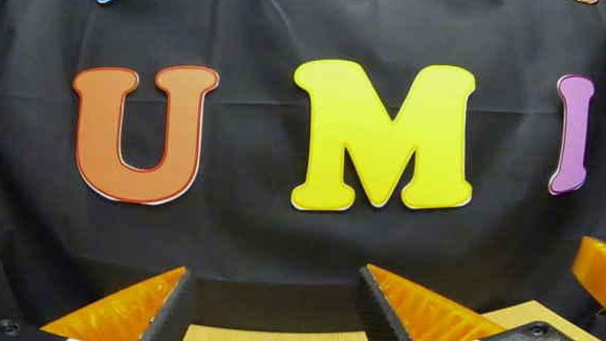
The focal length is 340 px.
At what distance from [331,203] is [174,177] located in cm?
29.4

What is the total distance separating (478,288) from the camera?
2.144 feet

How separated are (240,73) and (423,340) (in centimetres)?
58.7

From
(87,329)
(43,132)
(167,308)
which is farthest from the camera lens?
(43,132)

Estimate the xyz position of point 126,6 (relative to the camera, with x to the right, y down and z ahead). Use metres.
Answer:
(-0.384, -0.395, 0.573)

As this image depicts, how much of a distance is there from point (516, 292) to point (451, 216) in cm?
36.3

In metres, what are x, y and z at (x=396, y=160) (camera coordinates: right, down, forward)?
(0.170, -0.019, 0.590)

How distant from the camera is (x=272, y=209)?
1.972 ft

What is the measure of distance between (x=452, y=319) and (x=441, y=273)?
2.031ft

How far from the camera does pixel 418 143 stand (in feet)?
1.93

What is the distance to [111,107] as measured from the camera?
0.58 metres

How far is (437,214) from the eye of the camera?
0.60 m

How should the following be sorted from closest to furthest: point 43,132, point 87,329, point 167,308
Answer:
point 87,329, point 167,308, point 43,132

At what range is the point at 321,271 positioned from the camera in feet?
2.01

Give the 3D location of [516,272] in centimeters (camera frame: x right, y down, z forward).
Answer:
(51.1, 29.1, 65.7)

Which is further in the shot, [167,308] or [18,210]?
[18,210]

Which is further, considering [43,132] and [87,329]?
[43,132]

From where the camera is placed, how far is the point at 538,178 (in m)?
0.61

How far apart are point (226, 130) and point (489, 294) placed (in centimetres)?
72.3

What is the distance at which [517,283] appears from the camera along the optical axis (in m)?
0.67

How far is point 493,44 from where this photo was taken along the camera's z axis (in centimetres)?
57.1

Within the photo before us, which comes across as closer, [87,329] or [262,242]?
[87,329]

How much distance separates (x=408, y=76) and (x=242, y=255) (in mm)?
489
